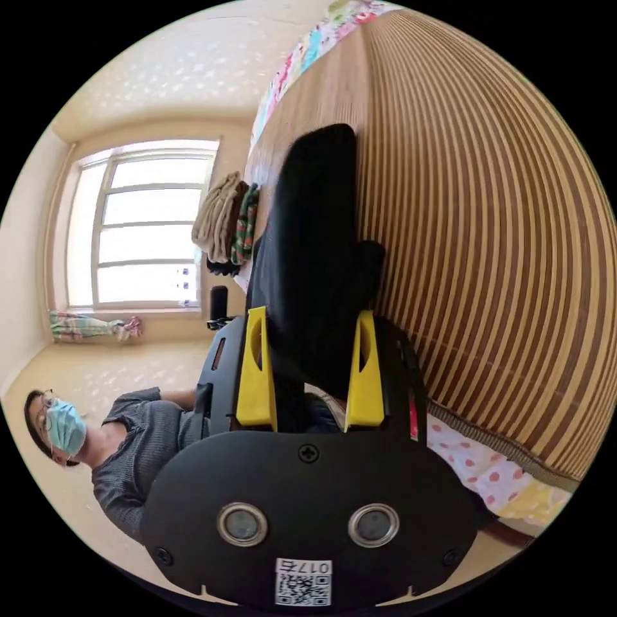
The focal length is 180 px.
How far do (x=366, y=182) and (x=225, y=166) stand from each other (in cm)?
183.1

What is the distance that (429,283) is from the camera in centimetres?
10.1

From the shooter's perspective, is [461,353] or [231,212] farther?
[231,212]

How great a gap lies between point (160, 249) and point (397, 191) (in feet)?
6.44

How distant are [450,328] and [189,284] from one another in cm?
185.7

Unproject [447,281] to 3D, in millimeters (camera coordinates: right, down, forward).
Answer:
(84, -21, 90)

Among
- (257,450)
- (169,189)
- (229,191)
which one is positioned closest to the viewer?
(257,450)

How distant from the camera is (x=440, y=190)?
0.08 meters

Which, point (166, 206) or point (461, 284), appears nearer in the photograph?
point (461, 284)

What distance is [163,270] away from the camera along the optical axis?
134.9 cm

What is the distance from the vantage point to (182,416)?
34.4cm

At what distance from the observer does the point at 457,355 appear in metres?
0.09

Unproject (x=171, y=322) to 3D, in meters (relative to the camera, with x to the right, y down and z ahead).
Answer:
(-1.287, 0.062, 1.403)

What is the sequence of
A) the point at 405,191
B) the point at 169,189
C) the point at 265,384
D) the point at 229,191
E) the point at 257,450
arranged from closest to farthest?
the point at 257,450
the point at 265,384
the point at 405,191
the point at 229,191
the point at 169,189

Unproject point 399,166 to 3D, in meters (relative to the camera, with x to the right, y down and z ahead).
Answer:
(0.071, -0.118, 0.103)

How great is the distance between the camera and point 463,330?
83 mm

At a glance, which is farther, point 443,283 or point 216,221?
point 216,221

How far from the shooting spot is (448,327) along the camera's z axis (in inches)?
3.59

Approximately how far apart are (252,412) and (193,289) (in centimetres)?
180.8

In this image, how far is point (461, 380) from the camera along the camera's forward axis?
8.3cm

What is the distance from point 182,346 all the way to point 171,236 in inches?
40.70

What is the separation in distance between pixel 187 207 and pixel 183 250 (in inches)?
16.41

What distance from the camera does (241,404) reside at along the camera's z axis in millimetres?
63
